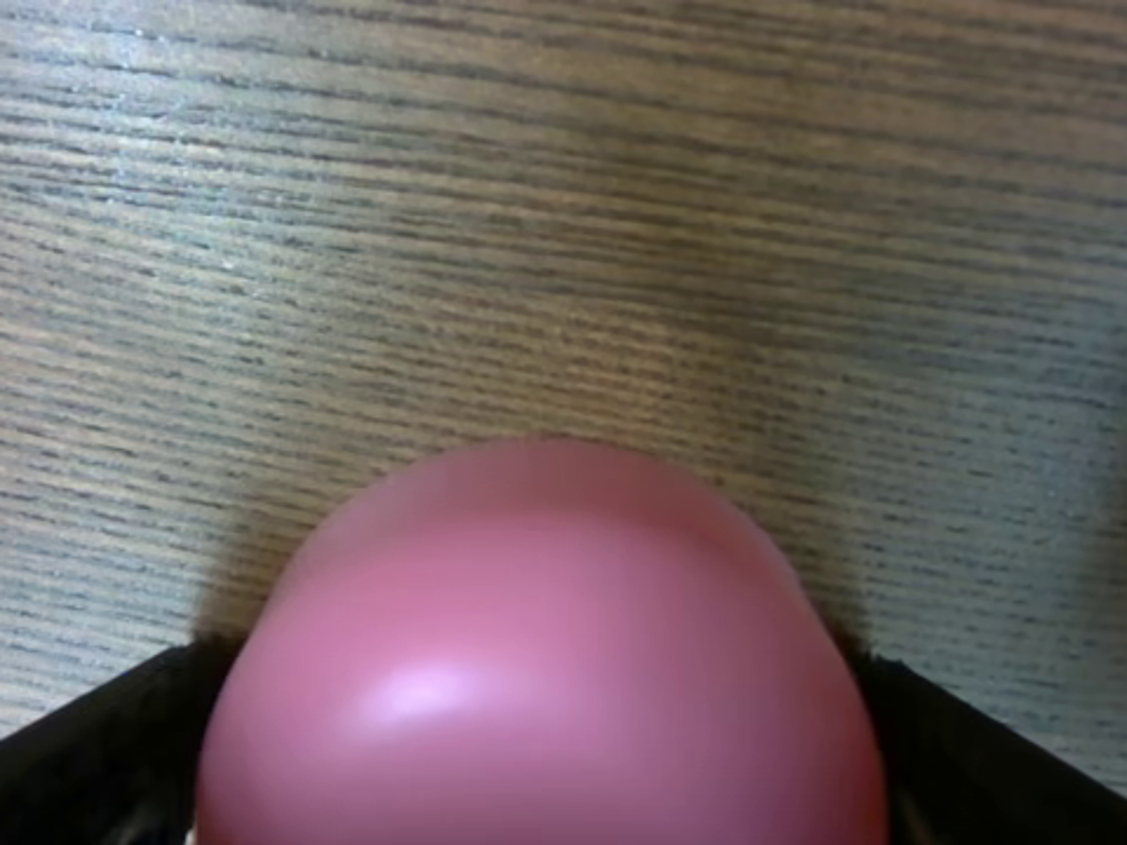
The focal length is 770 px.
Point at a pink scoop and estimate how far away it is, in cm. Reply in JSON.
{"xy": [538, 672], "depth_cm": 6.6}
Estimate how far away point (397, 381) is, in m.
0.09
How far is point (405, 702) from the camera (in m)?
0.07
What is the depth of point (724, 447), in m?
0.09
